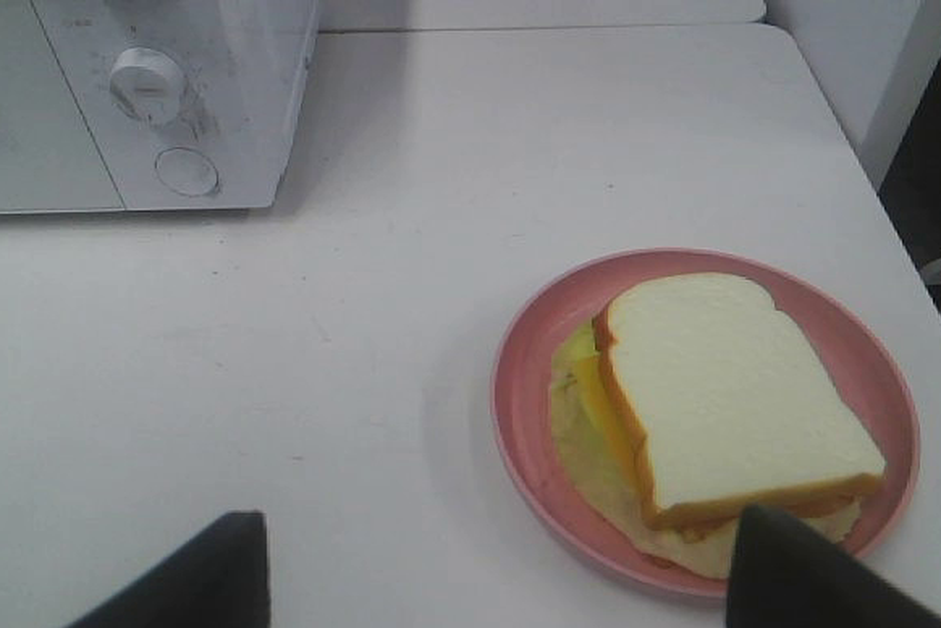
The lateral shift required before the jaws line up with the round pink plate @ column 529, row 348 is 23 mm to the right.
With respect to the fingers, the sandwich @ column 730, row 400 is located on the right.
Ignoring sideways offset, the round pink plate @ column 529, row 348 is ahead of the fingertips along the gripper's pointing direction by 309 mm.
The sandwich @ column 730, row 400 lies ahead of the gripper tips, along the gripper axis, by 240 mm.
